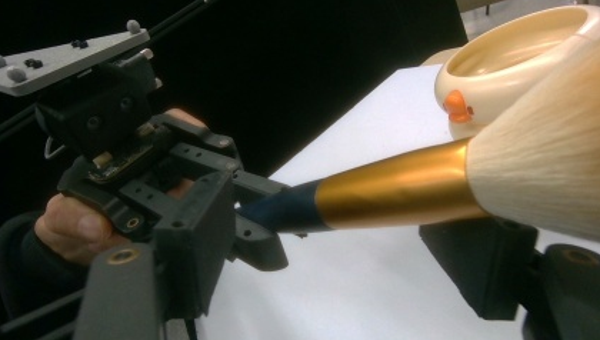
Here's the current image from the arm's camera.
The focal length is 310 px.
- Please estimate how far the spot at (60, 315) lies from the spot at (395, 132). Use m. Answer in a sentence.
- The straight-line distance between the spot at (60, 315) and the spot at (395, 132) is 0.393 meters.
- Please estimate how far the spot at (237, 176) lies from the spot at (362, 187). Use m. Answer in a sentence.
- The straight-line distance between the spot at (237, 176) and the spot at (362, 187) is 0.092 meters.
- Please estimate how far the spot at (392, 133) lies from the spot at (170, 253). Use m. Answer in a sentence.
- The straight-line distance between the spot at (392, 133) and the spot at (170, 253) is 0.379 meters.
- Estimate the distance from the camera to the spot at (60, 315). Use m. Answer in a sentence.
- The picture puts the spot at (60, 315) at a depth of 0.074 meters.
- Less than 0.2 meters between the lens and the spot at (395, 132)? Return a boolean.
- False
